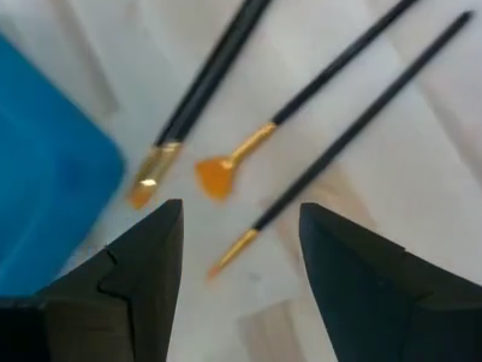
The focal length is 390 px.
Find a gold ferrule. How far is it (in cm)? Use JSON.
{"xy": [257, 138], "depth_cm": 18.8}
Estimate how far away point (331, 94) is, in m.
0.176
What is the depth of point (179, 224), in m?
0.094
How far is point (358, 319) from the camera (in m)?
0.074
